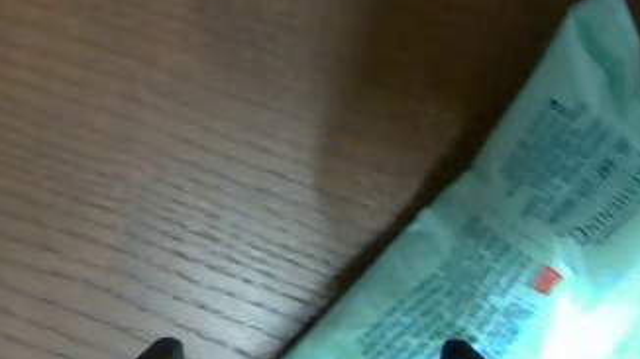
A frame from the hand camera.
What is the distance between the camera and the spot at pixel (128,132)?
about 155 millimeters
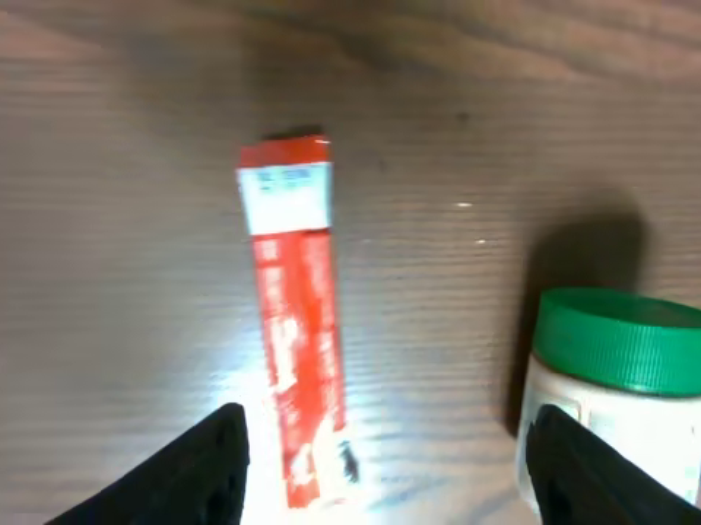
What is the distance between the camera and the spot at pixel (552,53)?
about 191 millimeters
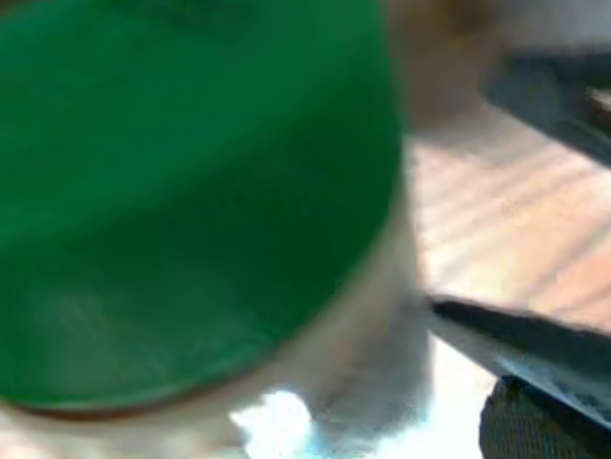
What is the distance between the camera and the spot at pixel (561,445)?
about 80 millimeters
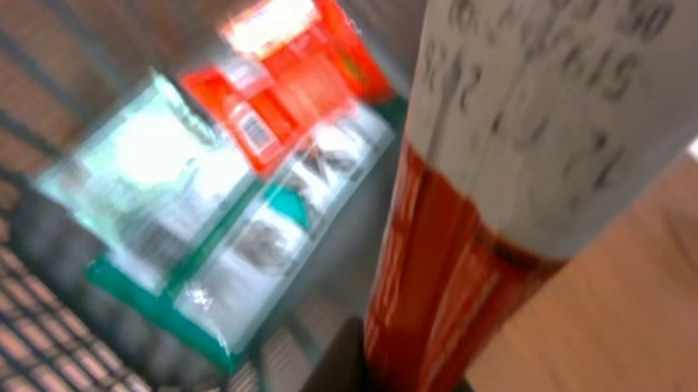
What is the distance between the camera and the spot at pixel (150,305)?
about 361 millimeters
